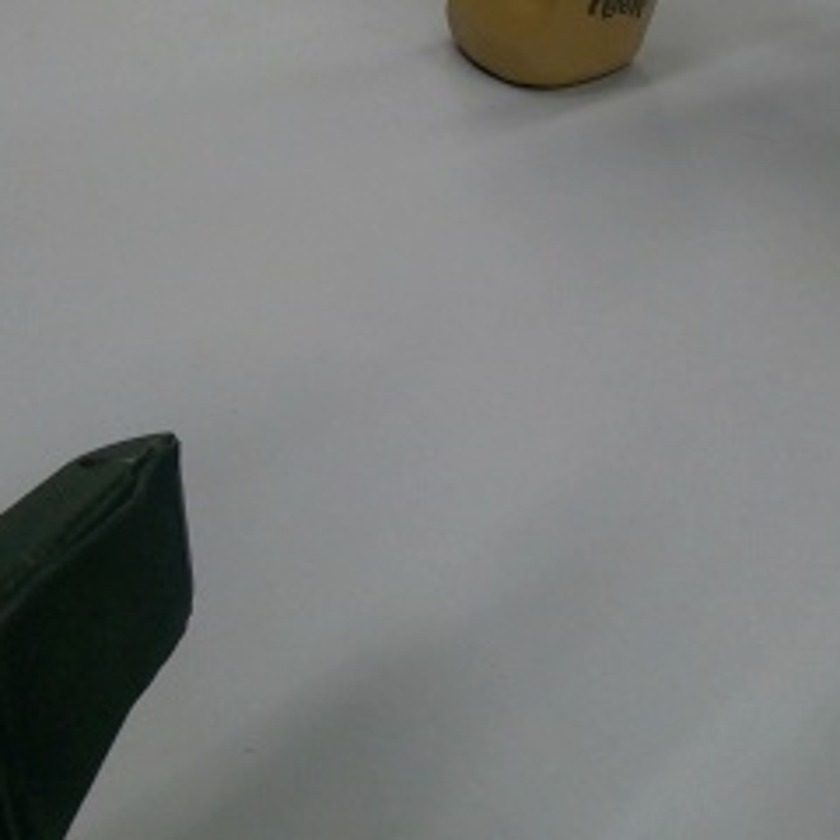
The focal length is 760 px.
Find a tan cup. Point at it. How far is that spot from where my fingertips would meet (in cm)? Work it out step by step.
Where the fingertips would meet: pixel (517, 463), depth ≈ 11.2 cm
Tan cup: pixel (544, 43), depth ≈ 28.4 cm
Forward = object depth - fingertip depth = 28.4 - 11.2 = 17.2 cm
Right of the fingertips ≈ 2.7 cm
Down from the fingertips ≈ -14.8 cm
Distance = √(forward² + right² + down²) = √(17.2² + 2.7² + (-14.8)²) = 22.9 cm
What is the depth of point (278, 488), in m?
0.16
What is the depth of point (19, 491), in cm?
15.5
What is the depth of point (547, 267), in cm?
22.5
